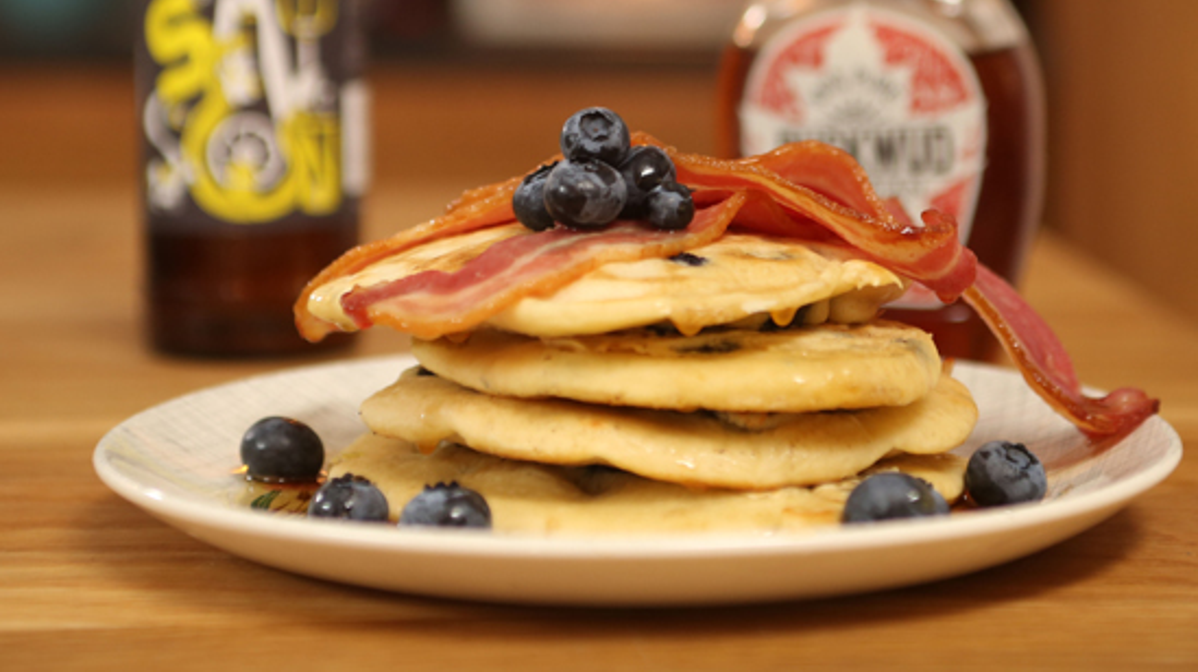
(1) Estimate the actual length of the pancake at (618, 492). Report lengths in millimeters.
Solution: About 119 mm
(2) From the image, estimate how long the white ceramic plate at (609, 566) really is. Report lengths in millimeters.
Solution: About 180 mm
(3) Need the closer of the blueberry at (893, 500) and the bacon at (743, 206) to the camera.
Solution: The blueberry
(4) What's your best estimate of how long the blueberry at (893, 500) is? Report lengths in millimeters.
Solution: About 17 mm
